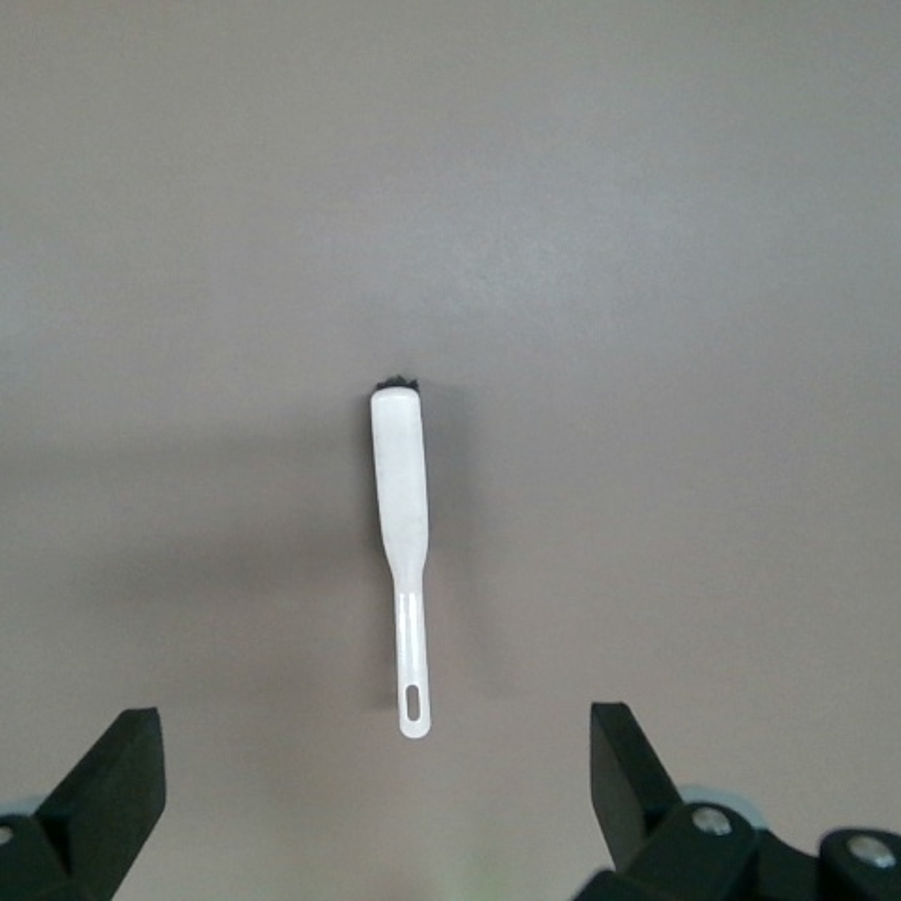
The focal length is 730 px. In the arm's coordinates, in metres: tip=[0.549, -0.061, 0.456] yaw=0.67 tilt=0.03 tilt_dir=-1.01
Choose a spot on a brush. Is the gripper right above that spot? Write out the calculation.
Brush: at (404, 509)
Where the gripper would land: (408, 451)
Gap right in the image ~ -0.004 m
Gap up in the image ~ -0.047 m
Image right, in the arm's axes = (cos(yaw), sin(yaw)) = (cos(0.67), sin(0.67)) = (0.784, 0.621)
Image up, in the arm's axes = (-sin(yaw), cos(yaw)) = (-0.621, 0.784)
Move = gap right * image right + gap up * image up = -0.004 * (0.784, 0.621) + (-0.047) * (-0.621, 0.784) = (0.026, -0.039) m
Target = tip + move = (0.549, -0.061) + (0.026, -0.039) = (0.575, -0.100) m
Length of the move = sqrt(0.026**2 + (-0.039)**2) = 0.047 m
Lined up (within 0.02 m)? 0.047 >= 0.02, so no
